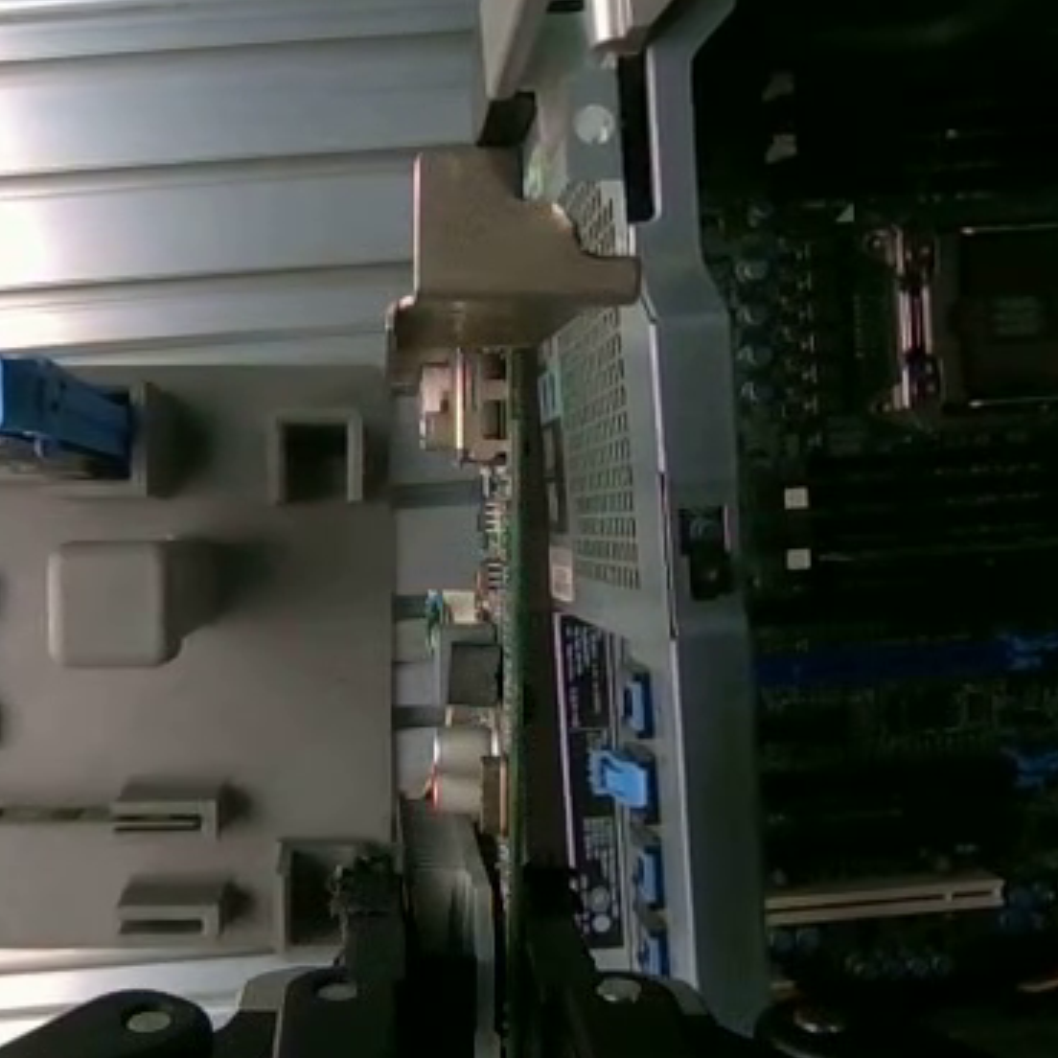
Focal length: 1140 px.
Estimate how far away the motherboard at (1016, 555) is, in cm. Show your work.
Actual size ≈ 32.0 cm
Edge pixels: (1008, 52), (1024, 983)
Apparent size = sqrt((1024 - 1008)^2 + (983 - 52)^2) = 931 px
Distance from the camera = focal length * actual size / apparent size = 1140 * 32.0 / 931 = 39.2 cm
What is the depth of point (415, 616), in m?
0.41
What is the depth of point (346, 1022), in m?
0.10
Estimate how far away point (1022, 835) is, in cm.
39.7
